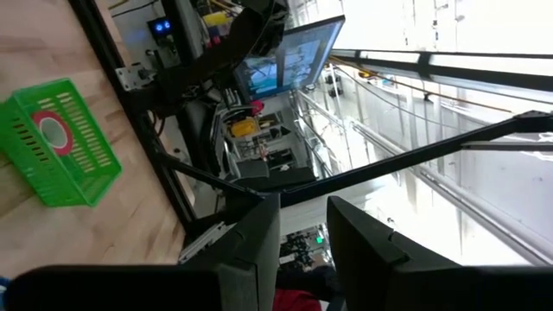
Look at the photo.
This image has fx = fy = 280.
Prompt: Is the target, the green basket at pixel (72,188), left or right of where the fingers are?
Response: left

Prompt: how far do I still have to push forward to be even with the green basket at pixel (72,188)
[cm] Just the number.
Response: 23.4

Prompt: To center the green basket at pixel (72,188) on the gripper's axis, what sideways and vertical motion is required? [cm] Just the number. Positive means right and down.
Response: (-28.5, 10.8)

